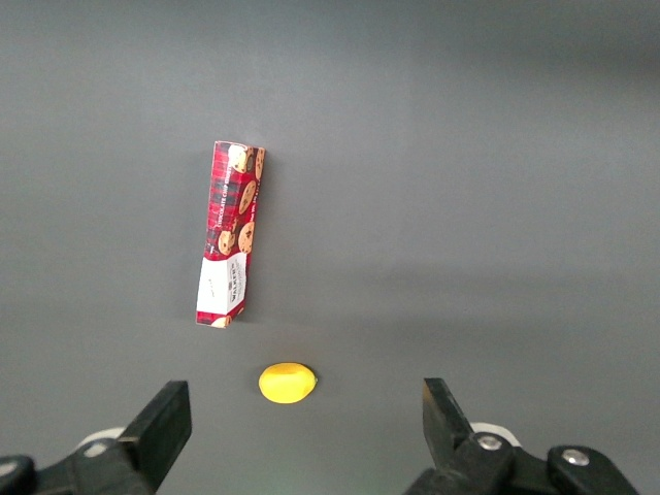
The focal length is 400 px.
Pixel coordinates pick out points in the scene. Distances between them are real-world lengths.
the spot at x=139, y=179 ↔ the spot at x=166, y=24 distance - 20.1 cm.
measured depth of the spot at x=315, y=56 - 51.3 cm.
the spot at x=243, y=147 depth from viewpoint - 46.7 cm.
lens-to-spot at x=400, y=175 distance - 54.9 cm.
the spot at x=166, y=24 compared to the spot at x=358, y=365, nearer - The spot at x=166, y=24.
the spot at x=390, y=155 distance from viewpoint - 54.2 cm.
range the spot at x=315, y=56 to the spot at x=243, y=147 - 16.1 cm.
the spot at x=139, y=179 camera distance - 54.1 cm.
